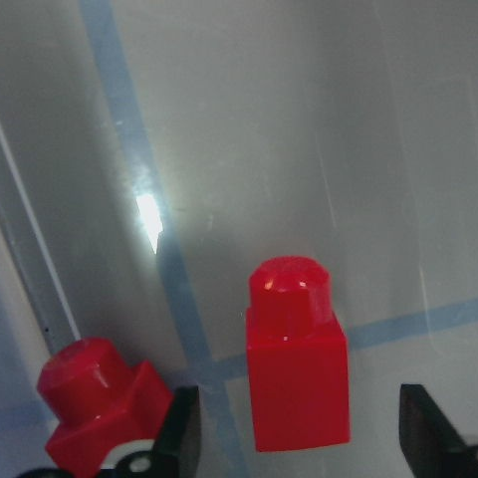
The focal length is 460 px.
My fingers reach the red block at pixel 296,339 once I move 2 millimetres left, 29 millimetres up and 16 millimetres back.
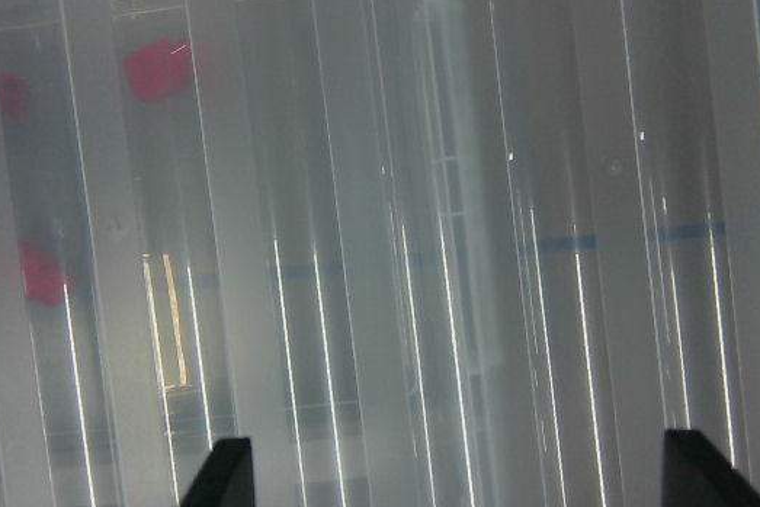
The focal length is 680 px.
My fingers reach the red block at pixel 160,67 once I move 195 millimetres left, 121 millimetres up and 360 millimetres forward.
